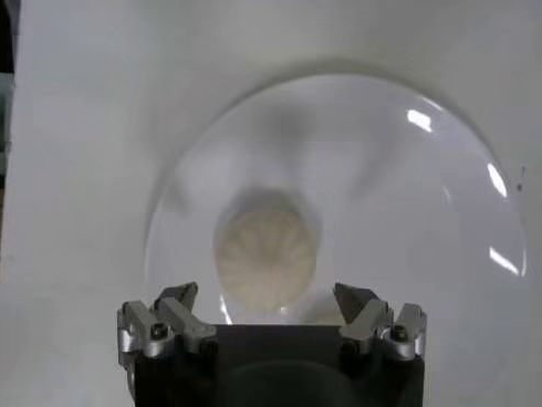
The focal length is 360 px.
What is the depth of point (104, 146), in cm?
28.8
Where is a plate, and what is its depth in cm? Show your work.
Location: (340, 142)
Opposite edges: (181, 157), (527, 287)
Size in pixels = √((527 - 181)² + (287 - 157)²) = 370 px
Physical size ≈ 31.7 cm
Distance from the camera = focal length · physical size / size in pixels = 360 · 31.7 / 370 = 30.8 cm
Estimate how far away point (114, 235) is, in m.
0.29
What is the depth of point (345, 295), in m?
0.21
